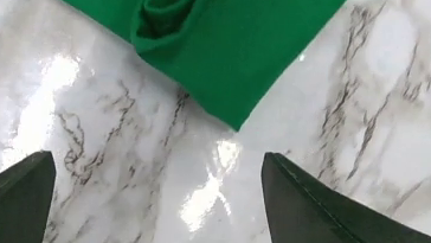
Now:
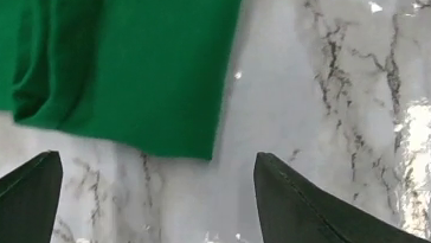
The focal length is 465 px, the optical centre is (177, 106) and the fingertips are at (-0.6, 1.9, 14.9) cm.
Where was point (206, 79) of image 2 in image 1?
[266, 75]
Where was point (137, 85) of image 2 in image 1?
[223, 54]
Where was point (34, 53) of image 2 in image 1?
out of view
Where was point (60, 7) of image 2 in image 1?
out of view
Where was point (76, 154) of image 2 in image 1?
[121, 77]
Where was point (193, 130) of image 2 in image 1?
[236, 105]
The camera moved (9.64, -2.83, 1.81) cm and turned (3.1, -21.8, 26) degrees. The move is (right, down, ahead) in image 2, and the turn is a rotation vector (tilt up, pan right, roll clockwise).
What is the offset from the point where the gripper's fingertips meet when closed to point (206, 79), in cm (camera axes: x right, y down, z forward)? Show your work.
Same point in image 1: (266, 75)
Lens distortion: small
Without the rotation = (266, 75) rotated by (-3.1, 21.8, -26) degrees = (445, 12)
Disparity in x = 445 - 206 = 239 px
Pixels from centre = 445 - 177 = 268 px
Depth = (focal length · move right - pixels from centre · move ahead) / disparity = (465 · 9.64 - 268 · 1.81) / 239 = (4482.6 - 485.08) / 239 = 3997.52 / 239 = 16.7 cm
Right of the camera = (x - centre x) · depth / focal length = (206 - 177) · 16.7 / 465 = 1.0 cm
Down from the camera = (y - centre y) · depth / focal length = (79 - 106) · 16.7 / 465 = -1.0 cm
From the fingertips = (right, down, depth) - fingertips = (1.0, -1.0, 16.7) - (-0.6, 1.9, 14.9) = (1.6, -2.9, 1.8) cm
Between the fingers? no
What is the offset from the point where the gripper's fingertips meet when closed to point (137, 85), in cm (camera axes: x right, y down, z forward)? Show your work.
Same point in image 1: (223, 54)
Lens distortion: small
Without the rotation = (223, 54) rotated by (-3.1, 21.8, -26) degrees = (385, 16)
Disparity in x = 385 - 137 = 248 px
Pixels from centre = 385 - 177 = 208 px
Depth = (focal length · move right - pixels from centre · move ahead) / disparity = (465 · 9.64 - 208 · 1.81) / 248 = (4482.6 - 376.48) / 248 = 4106.12 / 248 = 16.6 cm
Right of the camera = (x - centre x) · depth / focal length = (137 - 177) · 16.6 / 465 = -1.4 cm
Down from the camera = (y - centre y) · depth / focal length = (85 - 106) · 16.6 / 465 = -0.7 cm
From the fingertips = (right, down, depth) - fingertips = (-1.4, -0.7, 16.6) - (-0.6, 1.9, 14.9) = (-0.8, -2.6, 1.7) cm
Between the fingers? no
